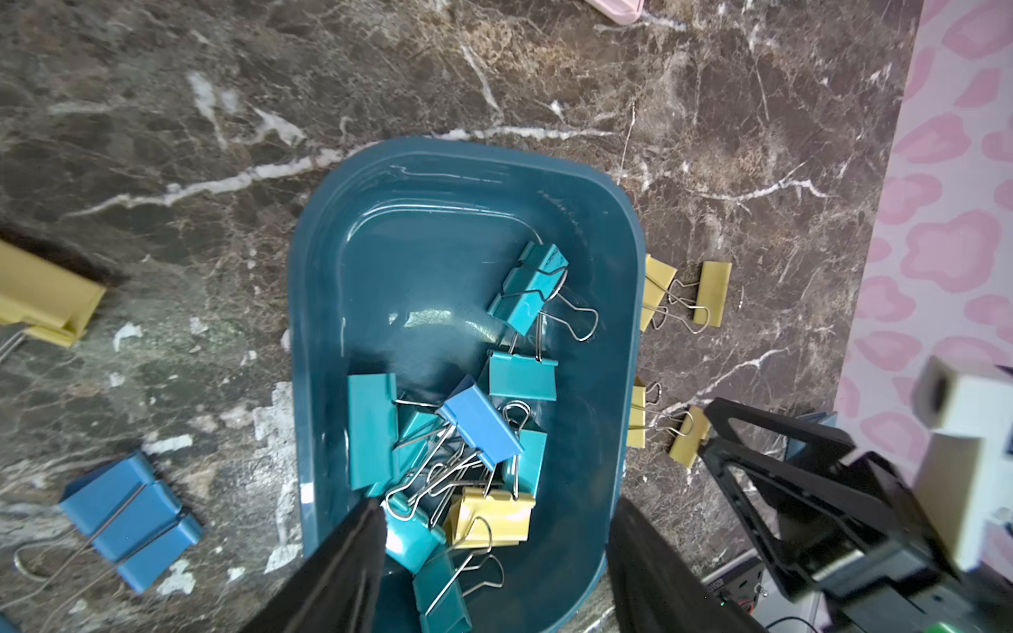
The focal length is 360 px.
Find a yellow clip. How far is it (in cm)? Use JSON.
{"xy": [508, 515], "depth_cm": 22.5}
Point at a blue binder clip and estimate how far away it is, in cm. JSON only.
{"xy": [532, 284], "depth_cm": 20.2}
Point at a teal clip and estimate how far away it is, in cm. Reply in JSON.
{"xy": [413, 542], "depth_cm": 20.9}
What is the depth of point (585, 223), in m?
0.201
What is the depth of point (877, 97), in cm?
37.9
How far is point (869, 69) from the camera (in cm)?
36.1
